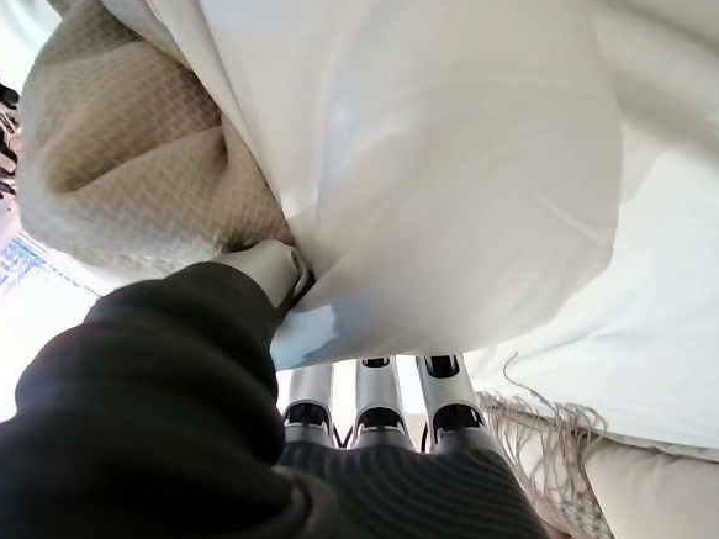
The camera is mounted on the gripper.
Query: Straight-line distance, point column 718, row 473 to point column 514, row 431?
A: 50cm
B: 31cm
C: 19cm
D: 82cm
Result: A
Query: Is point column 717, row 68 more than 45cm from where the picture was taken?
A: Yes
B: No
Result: B
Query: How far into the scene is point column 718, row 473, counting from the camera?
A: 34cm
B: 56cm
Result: B
